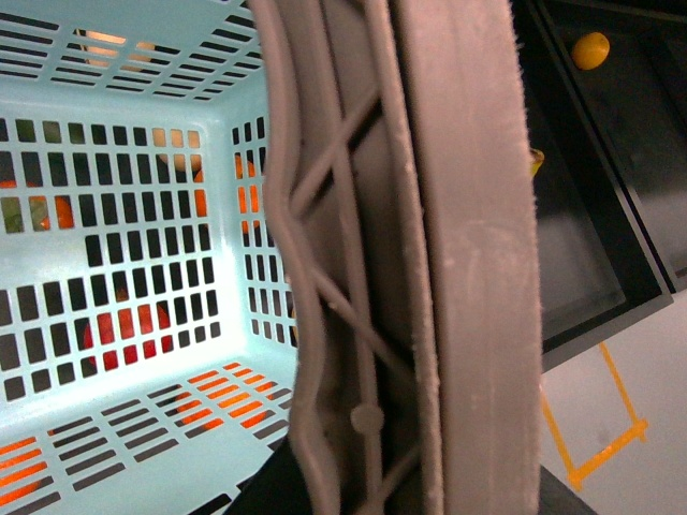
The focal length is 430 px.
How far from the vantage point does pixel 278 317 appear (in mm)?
347

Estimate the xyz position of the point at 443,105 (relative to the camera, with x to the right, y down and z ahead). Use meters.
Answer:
(0.017, -0.026, 0.071)

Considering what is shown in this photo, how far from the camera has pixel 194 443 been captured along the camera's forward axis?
26.4 centimetres

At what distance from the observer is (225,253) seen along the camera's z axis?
356 millimetres

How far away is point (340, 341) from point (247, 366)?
0.278 metres

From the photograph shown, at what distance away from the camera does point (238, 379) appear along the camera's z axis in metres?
0.323

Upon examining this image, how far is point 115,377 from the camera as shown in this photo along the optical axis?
307 millimetres

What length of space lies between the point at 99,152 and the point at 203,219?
8.6 centimetres

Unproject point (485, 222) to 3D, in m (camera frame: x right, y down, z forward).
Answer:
(0.025, -0.007, 0.075)

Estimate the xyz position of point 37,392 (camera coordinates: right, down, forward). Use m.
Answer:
(-0.203, 0.086, 0.282)

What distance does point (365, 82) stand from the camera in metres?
0.074

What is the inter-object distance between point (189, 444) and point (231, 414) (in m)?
0.033

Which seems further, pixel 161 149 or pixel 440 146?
pixel 161 149

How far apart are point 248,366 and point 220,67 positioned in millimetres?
219

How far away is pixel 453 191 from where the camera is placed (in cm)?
7.3

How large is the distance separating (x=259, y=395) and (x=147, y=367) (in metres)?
0.089

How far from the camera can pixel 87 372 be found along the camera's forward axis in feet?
0.979

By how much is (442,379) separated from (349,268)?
0.084 ft

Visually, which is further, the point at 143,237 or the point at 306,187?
the point at 143,237

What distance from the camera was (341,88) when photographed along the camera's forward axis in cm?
7.7
